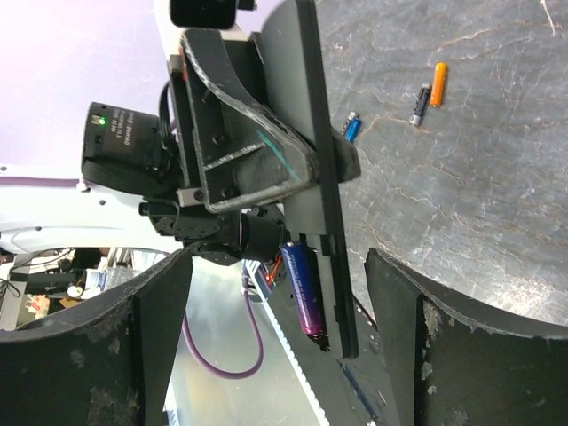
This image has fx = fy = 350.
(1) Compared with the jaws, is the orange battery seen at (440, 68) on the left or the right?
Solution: right
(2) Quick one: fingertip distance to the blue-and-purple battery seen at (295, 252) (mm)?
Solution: 10
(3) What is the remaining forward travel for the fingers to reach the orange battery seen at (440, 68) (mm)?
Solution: 244
